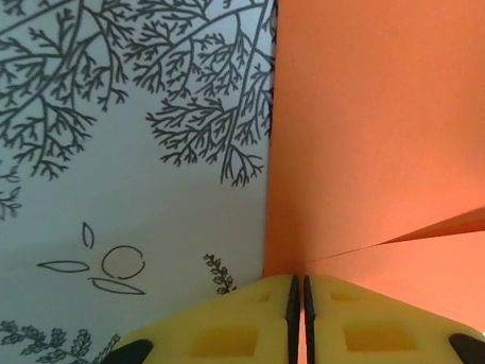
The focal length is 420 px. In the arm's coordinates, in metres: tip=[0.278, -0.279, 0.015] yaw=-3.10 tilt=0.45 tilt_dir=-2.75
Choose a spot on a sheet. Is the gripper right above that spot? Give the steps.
Sheet: at (438, 66)
Where the gripper would land: (299, 289)
Gap right in the picture: about 0.034 m
Gap up in the picture: about 0.050 m
Picture right, in the arm's axes = (cos(yaw), sin(yaw)) = (cos(-3.10), sin(-3.10)) = (-0.999, -0.042)
Picture up, in the arm's axes = (-sin(yaw), cos(yaw)) = (0.042, -0.999)
Move = gap right * picture right + gap up * picture up = 0.034 * (-0.999, -0.042) + 0.050 * (0.042, -0.999) = (-0.032, -0.051) m
Goal = tip + move = (0.278, -0.279) + (-0.032, -0.051) = (0.246, -0.330) m
Distance to move = sqrt((-0.032)^2 + (-0.051)^2) = 0.060 m
Lined up (within 0.02 m)? 0.060 >= 0.02, so no
